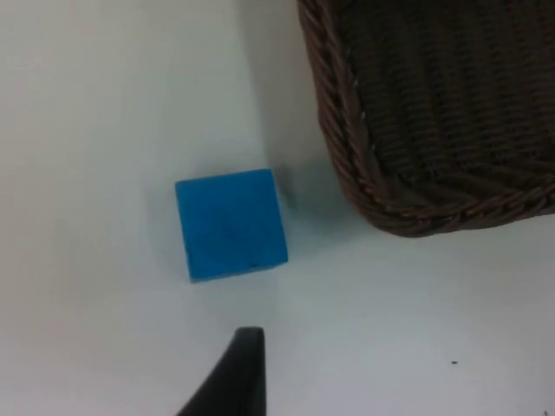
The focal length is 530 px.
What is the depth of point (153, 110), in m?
0.313
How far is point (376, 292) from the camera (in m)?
0.311
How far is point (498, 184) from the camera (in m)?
0.289
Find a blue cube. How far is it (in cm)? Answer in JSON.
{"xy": [231, 224], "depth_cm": 25.9}
